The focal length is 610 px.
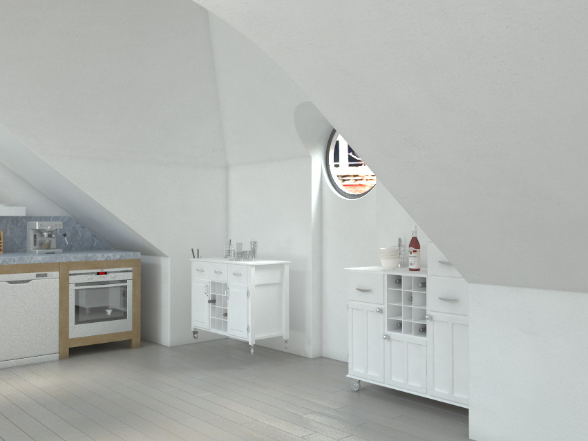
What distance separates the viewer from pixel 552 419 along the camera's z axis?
3182 millimetres

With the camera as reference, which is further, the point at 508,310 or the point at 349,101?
the point at 508,310

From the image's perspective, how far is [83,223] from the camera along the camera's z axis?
678 cm

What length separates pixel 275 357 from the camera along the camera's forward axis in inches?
226

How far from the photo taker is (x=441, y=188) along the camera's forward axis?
287cm

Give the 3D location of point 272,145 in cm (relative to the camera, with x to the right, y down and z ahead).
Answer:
(-21, -72, 591)

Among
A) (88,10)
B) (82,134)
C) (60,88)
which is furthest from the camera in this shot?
(82,134)

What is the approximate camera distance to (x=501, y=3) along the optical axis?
6.09 feet

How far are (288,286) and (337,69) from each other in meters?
3.35

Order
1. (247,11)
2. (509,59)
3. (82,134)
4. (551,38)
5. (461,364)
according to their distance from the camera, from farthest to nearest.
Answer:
(82,134) → (461,364) → (247,11) → (509,59) → (551,38)

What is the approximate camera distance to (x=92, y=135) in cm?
563

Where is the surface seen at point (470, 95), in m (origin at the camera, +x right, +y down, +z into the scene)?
(0.66, -0.47, 2.26)

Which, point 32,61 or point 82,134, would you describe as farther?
point 82,134

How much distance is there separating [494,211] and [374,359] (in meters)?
1.94

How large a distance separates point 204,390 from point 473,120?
3.15m

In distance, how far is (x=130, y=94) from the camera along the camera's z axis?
539 cm

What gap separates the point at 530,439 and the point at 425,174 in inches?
63.1

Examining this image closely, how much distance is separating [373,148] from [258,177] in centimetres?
354

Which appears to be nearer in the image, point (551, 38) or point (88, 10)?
point (551, 38)

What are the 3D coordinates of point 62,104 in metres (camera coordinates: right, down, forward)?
(-1.97, -0.99, 5.26)

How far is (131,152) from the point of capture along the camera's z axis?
5.97 meters

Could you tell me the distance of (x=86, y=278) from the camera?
590 centimetres

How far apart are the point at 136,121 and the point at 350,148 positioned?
37.5 meters
